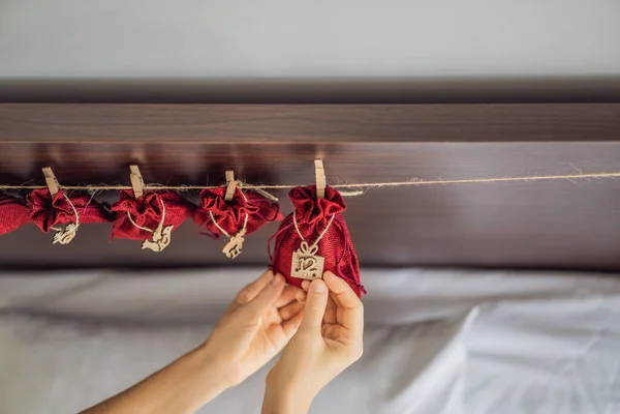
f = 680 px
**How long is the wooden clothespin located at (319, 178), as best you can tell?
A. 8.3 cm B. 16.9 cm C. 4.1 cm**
C

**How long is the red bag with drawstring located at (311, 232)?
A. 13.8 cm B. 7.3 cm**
A

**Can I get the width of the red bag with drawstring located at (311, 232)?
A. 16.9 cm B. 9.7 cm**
B

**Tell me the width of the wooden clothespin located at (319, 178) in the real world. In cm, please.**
1.1 cm

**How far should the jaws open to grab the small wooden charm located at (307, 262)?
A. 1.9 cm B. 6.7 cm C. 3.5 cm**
C

